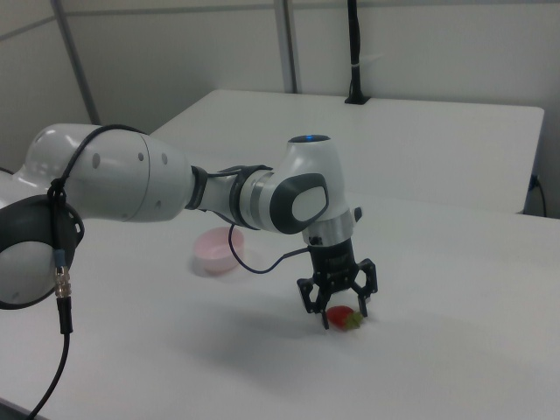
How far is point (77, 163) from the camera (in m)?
0.561
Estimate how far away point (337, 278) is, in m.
0.930
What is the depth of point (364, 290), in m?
0.953
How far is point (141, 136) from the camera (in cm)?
63.1
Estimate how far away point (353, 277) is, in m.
0.937
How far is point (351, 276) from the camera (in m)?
0.935
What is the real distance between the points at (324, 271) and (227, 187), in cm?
22.0
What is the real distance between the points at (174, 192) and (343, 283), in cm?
41.3
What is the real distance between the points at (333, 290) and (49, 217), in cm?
54.1
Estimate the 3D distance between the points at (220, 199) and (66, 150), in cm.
31.5
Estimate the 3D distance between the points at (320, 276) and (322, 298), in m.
0.044
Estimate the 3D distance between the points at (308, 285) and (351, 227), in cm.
13.0
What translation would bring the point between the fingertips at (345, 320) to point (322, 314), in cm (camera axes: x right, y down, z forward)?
-4.4, -1.6, -2.3
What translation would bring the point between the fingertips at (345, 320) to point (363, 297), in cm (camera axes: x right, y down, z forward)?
3.0, -4.7, -2.2
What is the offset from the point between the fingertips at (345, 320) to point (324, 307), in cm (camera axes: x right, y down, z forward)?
-4.1, -3.0, -3.3
